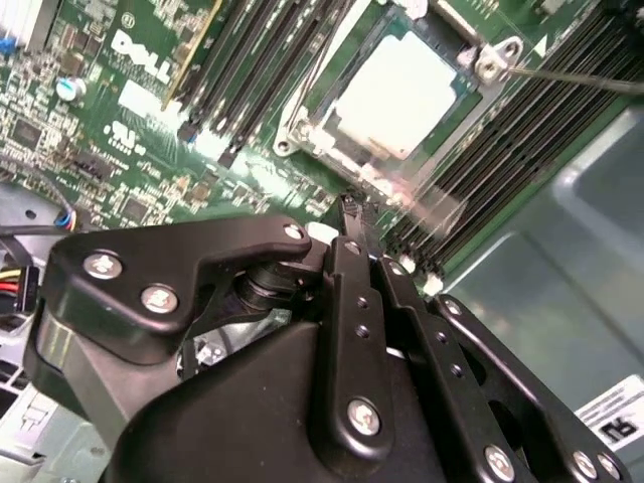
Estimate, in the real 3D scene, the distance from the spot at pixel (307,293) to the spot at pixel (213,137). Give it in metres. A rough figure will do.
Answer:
0.09
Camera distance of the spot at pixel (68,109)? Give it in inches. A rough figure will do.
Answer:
7
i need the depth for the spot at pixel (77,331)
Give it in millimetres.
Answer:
68
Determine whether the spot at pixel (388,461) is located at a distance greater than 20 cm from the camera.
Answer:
No
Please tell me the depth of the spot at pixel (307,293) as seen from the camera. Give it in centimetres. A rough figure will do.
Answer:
12
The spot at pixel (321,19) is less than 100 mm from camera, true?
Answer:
No
